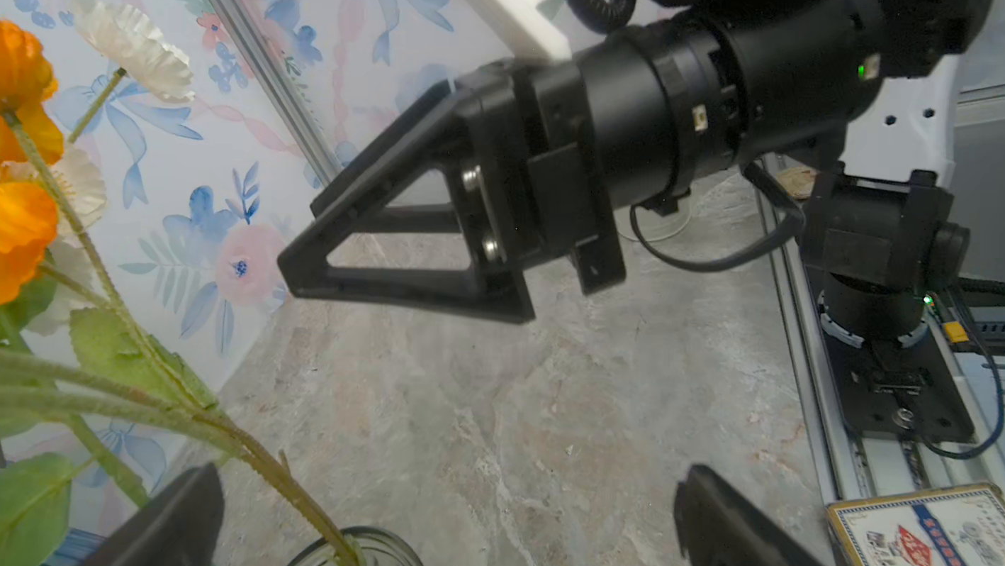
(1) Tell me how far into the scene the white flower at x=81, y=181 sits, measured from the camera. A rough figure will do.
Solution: ~244 mm
